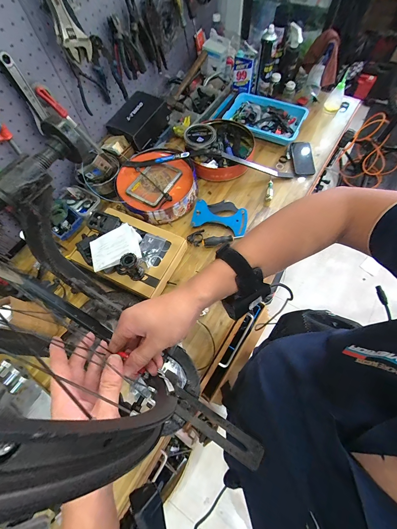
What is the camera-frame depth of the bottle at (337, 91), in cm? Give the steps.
Edge pixels: (348, 69), (324, 109)
Actual size across the line of sight ~ 20.4 cm
Apparent size = sqrt((348 - 324)**2 + (109 - 69)**2) = 47 px
Focal length ~ 230 px
Distance = focal length * actual size / apparent size = 230 * 20.4 / 47 = 99.8 cm
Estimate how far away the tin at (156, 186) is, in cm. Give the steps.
Edge pixels: (115, 186), (198, 186)
Actual size across the line of sight ~ 30.4 cm
Apparent size = 198 - 115 = 83 px
Distance = focal length * actual size / apparent size = 230 * 30.4 / 83 = 84.2 cm
